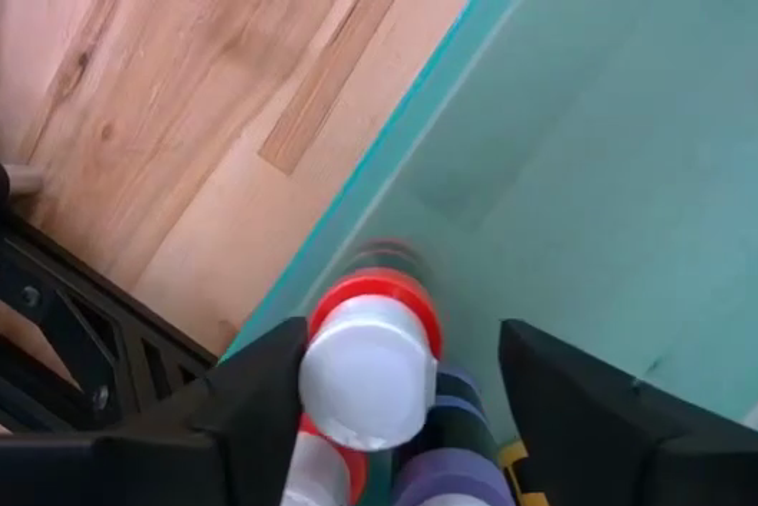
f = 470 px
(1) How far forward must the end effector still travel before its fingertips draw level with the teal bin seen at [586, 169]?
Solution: About 7.8 cm.
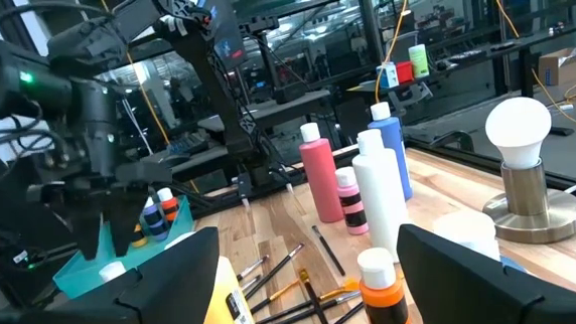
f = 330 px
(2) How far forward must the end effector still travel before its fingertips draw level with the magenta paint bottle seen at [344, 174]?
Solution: About 34.3 cm.
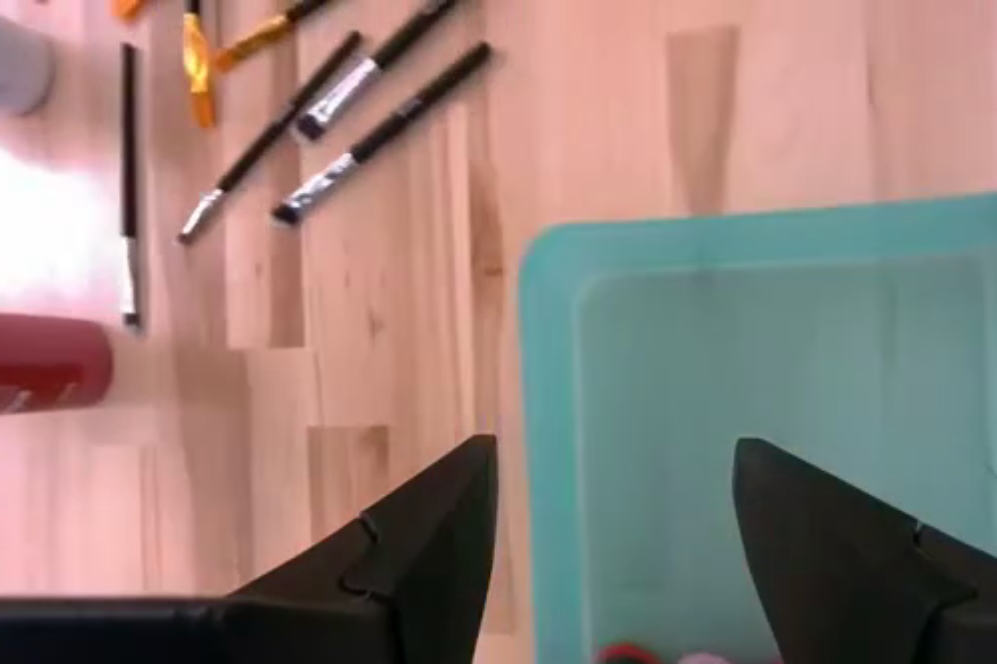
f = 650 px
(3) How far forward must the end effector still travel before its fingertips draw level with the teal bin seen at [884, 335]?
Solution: About 16.0 cm.
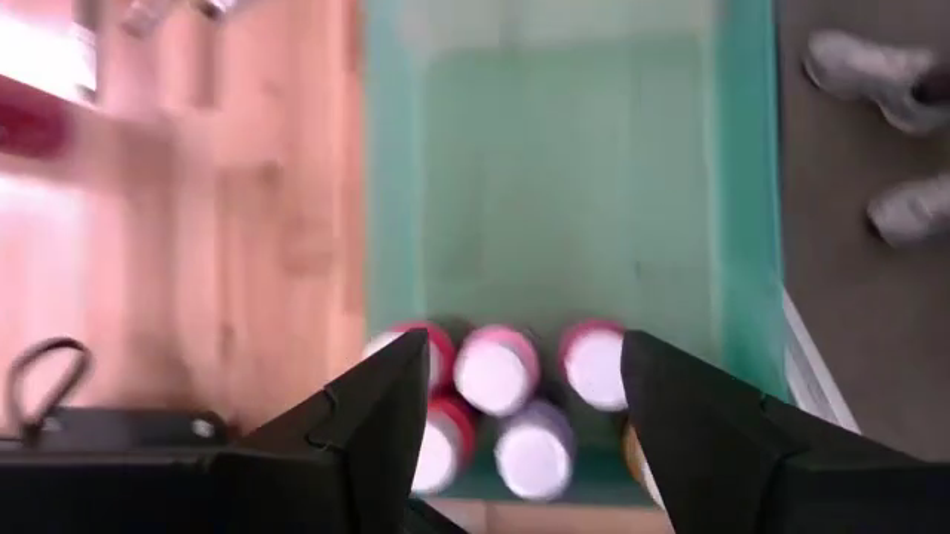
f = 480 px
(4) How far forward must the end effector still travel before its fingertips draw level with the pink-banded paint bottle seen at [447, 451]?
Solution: About 5.4 cm.
